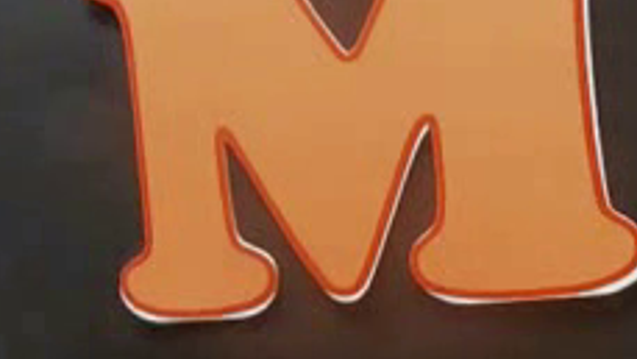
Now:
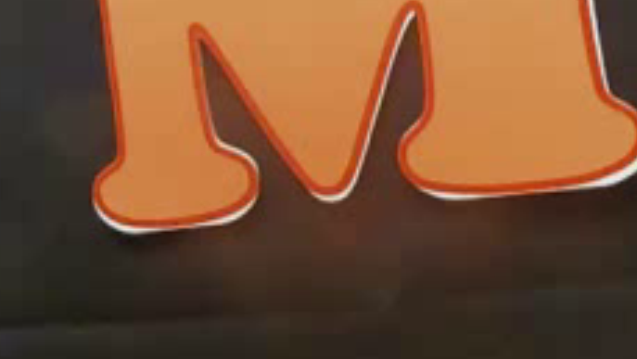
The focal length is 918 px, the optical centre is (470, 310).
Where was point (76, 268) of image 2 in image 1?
[99, 349]
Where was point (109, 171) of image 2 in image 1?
[136, 262]
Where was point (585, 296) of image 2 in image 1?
out of view
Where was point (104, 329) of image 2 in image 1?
out of view
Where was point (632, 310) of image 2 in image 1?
out of view
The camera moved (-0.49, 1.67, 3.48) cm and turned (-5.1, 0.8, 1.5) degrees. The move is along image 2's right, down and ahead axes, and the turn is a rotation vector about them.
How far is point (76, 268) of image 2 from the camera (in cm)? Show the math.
Match in image 1: (99, 349)
Lens distortion: too large to triangulate
Estimated depth ≈ 59.4 cm
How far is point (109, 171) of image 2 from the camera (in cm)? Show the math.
Match in image 1: (136, 262)
Lens distortion: too large to triangulate
Estimated depth ≈ 55.8 cm
